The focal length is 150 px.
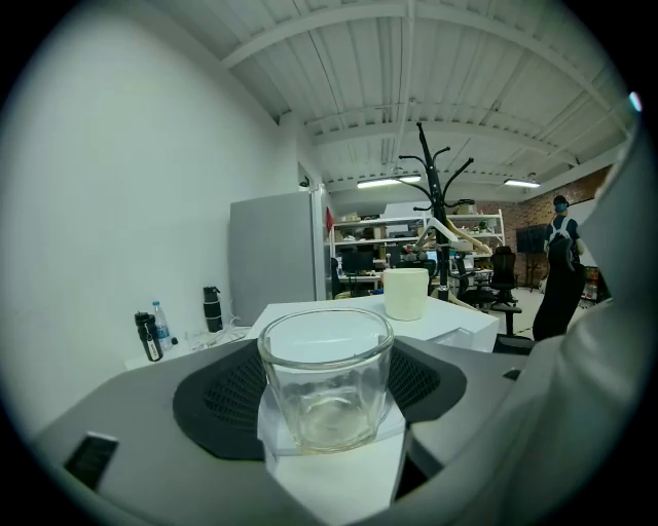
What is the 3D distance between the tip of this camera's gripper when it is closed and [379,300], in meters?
0.320

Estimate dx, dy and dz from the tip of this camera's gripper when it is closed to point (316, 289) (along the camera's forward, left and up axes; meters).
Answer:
(0.649, 0.052, -0.094)

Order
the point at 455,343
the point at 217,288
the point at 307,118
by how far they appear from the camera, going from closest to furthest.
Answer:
the point at 455,343 → the point at 217,288 → the point at 307,118

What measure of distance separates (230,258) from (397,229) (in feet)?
11.771

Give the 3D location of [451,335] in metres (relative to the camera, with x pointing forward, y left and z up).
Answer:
(0.198, -0.208, -0.125)

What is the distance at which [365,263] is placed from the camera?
3.022m

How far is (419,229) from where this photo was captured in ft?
10.093

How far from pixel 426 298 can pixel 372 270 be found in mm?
2846

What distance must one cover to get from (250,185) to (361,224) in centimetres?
268.8

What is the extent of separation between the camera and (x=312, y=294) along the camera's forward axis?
0.763 metres

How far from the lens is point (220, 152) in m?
0.787

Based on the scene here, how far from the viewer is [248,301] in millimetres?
814

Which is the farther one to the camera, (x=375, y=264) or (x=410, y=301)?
(x=375, y=264)

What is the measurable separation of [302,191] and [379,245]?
3.111m

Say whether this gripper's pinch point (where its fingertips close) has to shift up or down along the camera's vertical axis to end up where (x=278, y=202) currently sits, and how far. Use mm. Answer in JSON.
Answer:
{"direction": "up", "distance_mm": 354}

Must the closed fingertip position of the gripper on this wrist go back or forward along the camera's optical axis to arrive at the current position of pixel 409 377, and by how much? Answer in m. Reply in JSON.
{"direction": "back", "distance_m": 0.052}

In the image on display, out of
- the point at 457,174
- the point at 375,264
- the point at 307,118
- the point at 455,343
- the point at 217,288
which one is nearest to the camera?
the point at 455,343

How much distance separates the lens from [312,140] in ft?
6.332

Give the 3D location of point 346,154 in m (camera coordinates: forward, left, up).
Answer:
(2.468, -0.395, 1.894)

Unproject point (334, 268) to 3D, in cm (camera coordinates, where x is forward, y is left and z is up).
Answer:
(252.6, -15.6, -14.8)

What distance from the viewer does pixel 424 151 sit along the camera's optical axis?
0.596 m

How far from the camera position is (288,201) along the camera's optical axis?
2.516ft

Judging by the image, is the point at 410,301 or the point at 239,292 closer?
the point at 410,301

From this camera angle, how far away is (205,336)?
62.4cm

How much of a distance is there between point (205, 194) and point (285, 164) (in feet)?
3.125

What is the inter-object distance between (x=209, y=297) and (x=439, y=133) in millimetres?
3060
